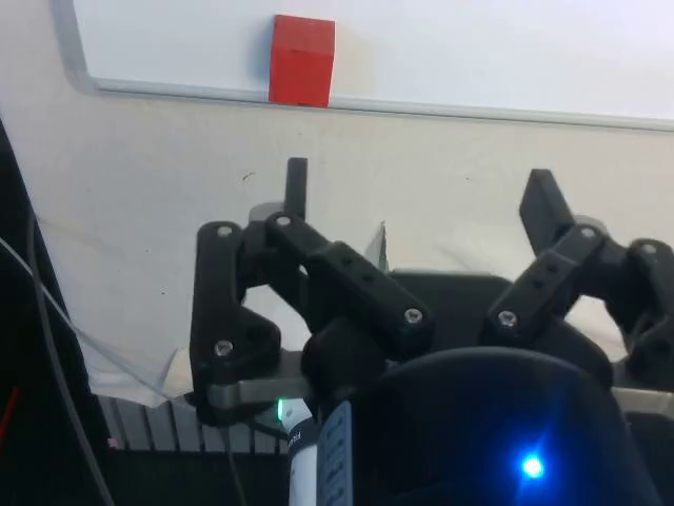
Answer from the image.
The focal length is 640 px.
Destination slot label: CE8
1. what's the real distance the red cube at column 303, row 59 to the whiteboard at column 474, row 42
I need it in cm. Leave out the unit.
15.4
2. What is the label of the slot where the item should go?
CE8
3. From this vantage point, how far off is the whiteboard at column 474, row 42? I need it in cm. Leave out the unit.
54.5
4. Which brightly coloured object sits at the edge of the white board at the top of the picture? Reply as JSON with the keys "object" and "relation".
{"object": "red block", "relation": "on the edge of the white board"}
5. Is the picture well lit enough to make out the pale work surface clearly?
Yes, it's well lit
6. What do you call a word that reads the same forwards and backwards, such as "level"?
A word that reads the same in both directions is called a palindrome.
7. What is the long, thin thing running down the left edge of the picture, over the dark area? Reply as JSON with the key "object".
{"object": "cable"}
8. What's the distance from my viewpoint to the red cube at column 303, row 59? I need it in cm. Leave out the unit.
49.3
